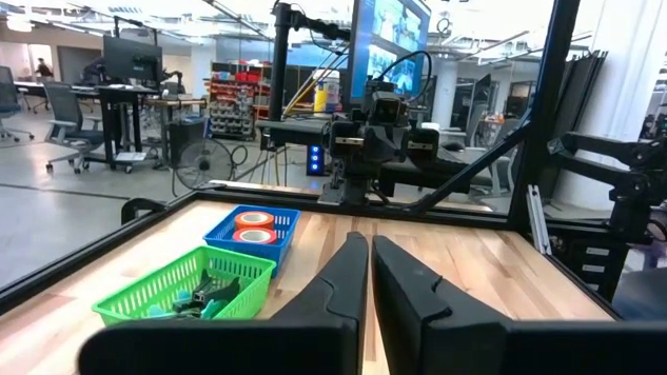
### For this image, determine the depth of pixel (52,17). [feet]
Pixel (52,17) appears at a camera distance of 13.2 ft.

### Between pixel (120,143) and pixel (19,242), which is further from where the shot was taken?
Of pixel (19,242) and pixel (120,143), the camera is farther from pixel (120,143).

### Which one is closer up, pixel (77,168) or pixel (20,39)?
Comparing pixel (77,168) with pixel (20,39), the nearer to the camera is pixel (77,168).

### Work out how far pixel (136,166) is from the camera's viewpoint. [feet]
Along the camera's viewing axis, pixel (136,166) is 12.0 ft out.

